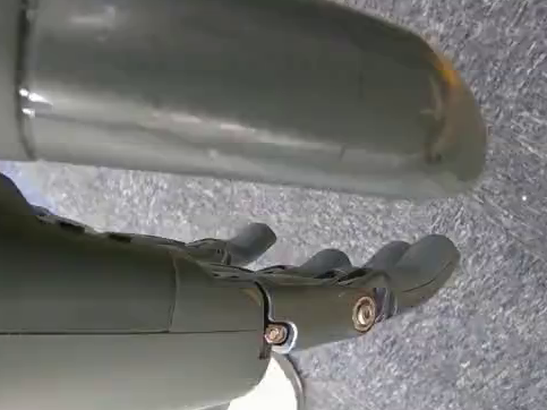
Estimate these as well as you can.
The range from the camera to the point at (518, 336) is 71.4 centimeters.
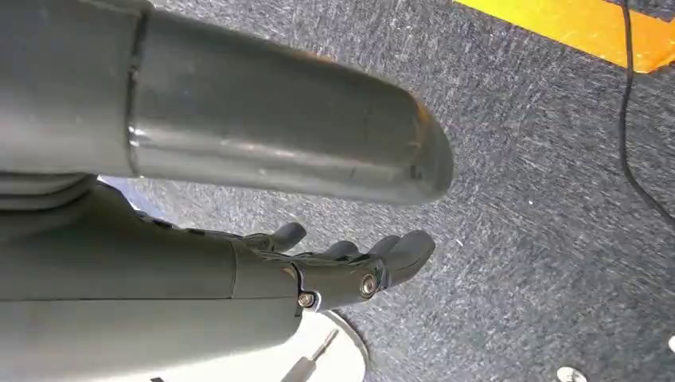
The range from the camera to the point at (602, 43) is 45.4 centimeters.
